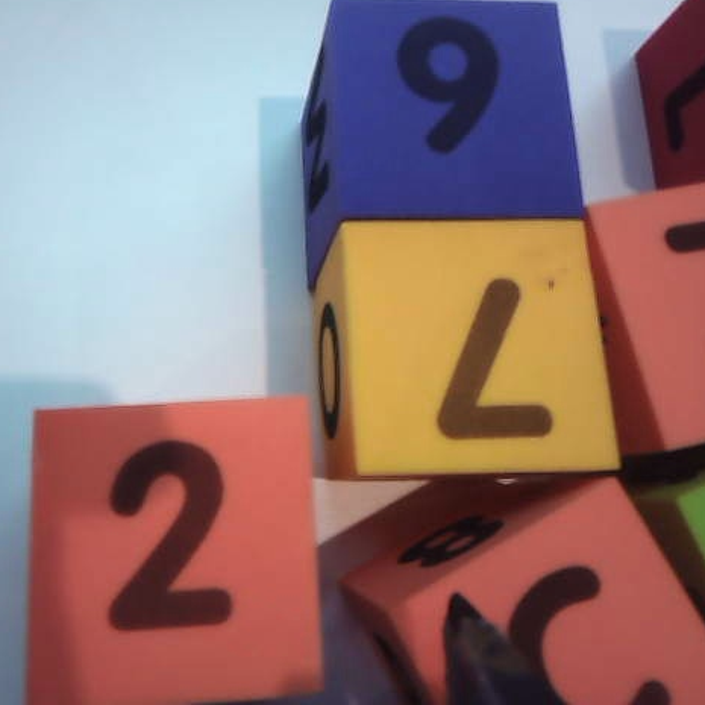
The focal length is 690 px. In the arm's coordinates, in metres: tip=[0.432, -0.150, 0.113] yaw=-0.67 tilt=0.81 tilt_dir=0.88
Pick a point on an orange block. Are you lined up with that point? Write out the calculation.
Orange block: pixel (176, 590)
Where the gripper would land if lowered vertically: (205, 606)
Gap right in the picture ≈ -0.005 m
Gap up in the picture ≈ 0.003 m
Picture right, in the arm's axes = (cos(yaw), sin(yaw)) = (cos(-0.67), sin(-0.67)) = (0.784, -0.621)
Picture up, in the arm's axes = (-sin(yaw), cos(yaw)) = (0.621, 0.784)
Move = gap right × picture right + gap up × picture up = -0.005 × (0.784, -0.621) + 0.003 × (0.621, 0.784) = (-0.002, 0.005) m
New position = tip + move = (0.432, -0.150) + (-0.002, 0.005) = (0.430, -0.145) m
Distance to move = √((-0.002)² + 0.005²) = 0.005 m
Lined up (within 0.02 m)? 0.005 < 0.02, so yes
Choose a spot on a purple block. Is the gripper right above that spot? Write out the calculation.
Purple block: pixel (438, 114)
Where the gripper would land if lowered vertically: (205, 606)
Gap right in the picture ≈ 0.044 m
Gap up in the picture ≈ 0.097 m
Picture right, in the arm's axes = (cos(yaw), sin(yaw)) = (cos(-0.67), sin(-0.67)) = (0.784, -0.621)
Picture up, in the arm's axes = (-sin(yaw), cos(yaw)) = (0.621, 0.784)
Move = gap right × picture right + gap up × picture up = 0.044 × (0.784, -0.621) + 0.097 × (0.621, 0.784) = (0.095, 0.049) m
New position = tip + move = (0.432, -0.150) + (0.095, 0.049) = (0.527, -0.101) m
Distance to move = √(0.095² + 0.049²) = 0.107 m
Lined up (within 0.02 m)? 0.107 ≥ 0.02, so no
